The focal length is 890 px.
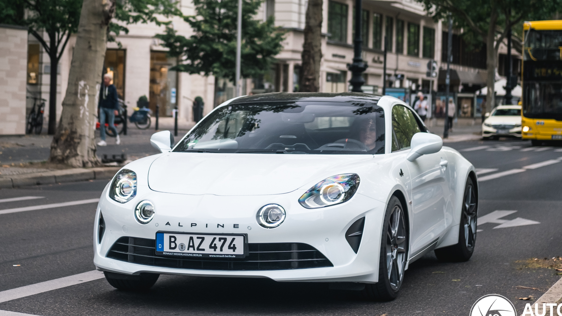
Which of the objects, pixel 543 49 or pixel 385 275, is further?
pixel 543 49

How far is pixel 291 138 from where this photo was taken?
611 centimetres

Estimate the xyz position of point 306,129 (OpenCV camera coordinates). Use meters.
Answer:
(0.18, -0.20, 6.18)

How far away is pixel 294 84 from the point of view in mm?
45866

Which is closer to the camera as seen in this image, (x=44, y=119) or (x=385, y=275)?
(x=385, y=275)

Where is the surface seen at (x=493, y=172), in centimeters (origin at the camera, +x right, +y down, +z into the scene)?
(421, 30, 1753)

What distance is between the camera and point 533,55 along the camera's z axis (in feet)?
95.1

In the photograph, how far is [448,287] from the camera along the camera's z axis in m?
6.11

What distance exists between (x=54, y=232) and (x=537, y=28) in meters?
23.0

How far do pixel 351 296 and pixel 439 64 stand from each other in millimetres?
60852

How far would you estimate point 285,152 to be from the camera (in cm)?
591

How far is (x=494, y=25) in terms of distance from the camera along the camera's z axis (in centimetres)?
4194

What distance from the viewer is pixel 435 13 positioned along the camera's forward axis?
45.7 meters

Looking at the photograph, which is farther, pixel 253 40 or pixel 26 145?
pixel 253 40

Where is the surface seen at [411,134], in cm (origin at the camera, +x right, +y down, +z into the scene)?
(100, -18, 678)

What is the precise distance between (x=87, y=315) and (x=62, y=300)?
1.57 ft

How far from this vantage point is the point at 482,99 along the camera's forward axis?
65.9 metres

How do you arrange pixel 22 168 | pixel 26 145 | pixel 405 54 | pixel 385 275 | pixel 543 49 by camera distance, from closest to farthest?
pixel 385 275 → pixel 22 168 → pixel 26 145 → pixel 543 49 → pixel 405 54

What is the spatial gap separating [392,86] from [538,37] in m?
28.0

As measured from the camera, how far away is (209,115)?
659 cm

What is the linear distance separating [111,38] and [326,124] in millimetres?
21200

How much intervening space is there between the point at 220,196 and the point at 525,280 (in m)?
2.51

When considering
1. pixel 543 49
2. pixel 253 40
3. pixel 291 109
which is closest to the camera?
pixel 291 109
